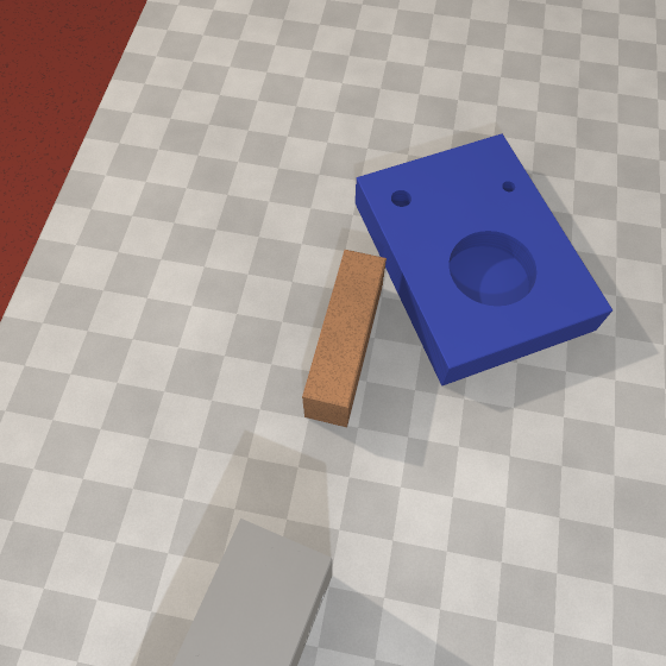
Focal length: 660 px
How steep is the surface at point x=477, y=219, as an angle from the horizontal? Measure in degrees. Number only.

0

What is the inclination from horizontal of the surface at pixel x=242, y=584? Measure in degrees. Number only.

0

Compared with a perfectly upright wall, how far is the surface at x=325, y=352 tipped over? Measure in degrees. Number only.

90

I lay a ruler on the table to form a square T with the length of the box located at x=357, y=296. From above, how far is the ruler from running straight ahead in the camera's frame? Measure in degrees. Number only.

76

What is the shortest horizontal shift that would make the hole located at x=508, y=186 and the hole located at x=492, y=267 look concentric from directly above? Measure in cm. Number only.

5.3

